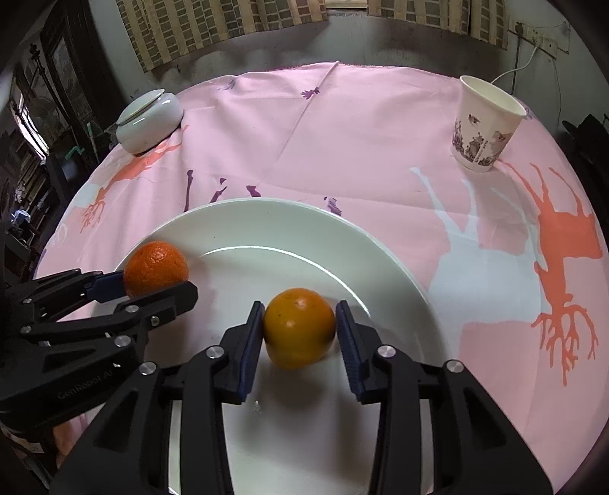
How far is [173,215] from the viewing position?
216mm

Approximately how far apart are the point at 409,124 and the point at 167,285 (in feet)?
0.946

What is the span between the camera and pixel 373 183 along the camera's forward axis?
19.2 centimetres

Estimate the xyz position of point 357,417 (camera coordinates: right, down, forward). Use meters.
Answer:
(0.031, 0.093, 0.102)

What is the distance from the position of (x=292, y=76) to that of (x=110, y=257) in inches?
16.03

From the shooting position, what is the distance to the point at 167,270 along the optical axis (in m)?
0.126

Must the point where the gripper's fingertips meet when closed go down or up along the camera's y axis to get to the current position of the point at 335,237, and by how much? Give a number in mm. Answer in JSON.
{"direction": "up", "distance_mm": 43}

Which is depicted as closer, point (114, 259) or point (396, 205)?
point (396, 205)

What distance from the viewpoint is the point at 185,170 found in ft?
0.797

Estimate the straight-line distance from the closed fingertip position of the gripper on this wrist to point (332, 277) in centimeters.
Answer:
2.7

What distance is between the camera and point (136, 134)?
0.292 meters

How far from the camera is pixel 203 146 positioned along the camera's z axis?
269 mm

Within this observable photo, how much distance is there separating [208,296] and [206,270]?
0.065ft

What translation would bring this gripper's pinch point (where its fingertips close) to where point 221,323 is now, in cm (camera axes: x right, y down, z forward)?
(-5.5, 1.3, 1.6)

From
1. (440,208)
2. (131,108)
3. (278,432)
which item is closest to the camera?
(278,432)

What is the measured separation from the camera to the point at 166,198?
0.772 ft

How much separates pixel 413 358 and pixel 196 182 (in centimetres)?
24.5

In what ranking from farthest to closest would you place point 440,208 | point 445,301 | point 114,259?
point 114,259 → point 440,208 → point 445,301

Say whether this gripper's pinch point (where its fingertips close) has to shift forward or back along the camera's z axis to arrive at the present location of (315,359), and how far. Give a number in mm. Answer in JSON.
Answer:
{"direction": "back", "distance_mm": 23}

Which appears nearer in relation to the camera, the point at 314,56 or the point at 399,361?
the point at 399,361

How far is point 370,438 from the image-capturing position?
93 millimetres

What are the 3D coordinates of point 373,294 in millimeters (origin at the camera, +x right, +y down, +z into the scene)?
(40, 25, 123)

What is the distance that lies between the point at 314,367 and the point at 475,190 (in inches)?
7.85

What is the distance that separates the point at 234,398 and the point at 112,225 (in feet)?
0.983

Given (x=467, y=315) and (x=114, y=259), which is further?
(x=114, y=259)

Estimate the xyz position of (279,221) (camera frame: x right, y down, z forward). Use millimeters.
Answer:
(-14, -18, 152)

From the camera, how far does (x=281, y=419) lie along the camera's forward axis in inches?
4.28
